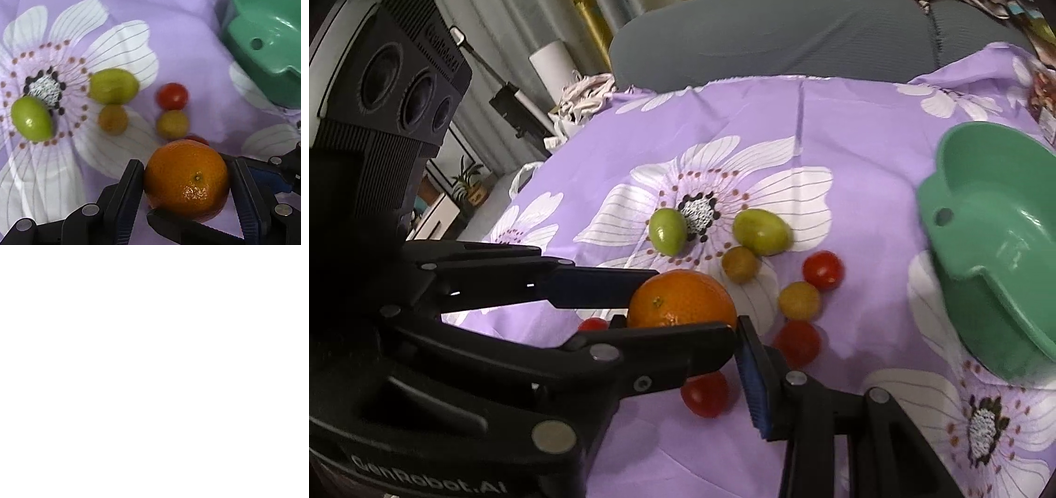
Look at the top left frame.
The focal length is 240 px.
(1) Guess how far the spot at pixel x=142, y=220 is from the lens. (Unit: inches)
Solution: 7.1 in.
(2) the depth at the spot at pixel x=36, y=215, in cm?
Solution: 16.9 cm.
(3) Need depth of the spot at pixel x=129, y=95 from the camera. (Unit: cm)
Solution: 20.9 cm.
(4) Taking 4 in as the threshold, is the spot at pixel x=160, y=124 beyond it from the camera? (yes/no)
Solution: Yes.
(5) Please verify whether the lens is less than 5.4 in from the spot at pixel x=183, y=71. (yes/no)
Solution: No.
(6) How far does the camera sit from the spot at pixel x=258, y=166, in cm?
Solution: 12.0 cm.
